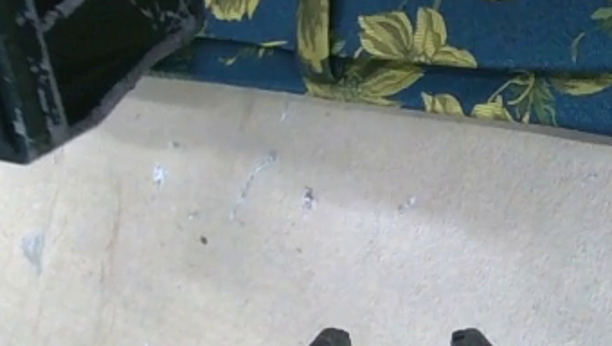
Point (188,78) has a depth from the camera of 28.4 centimeters.
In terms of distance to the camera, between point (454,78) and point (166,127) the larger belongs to point (166,127).
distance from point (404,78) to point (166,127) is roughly 10.8 centimeters
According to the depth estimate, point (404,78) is 22.4 centimeters from the camera.
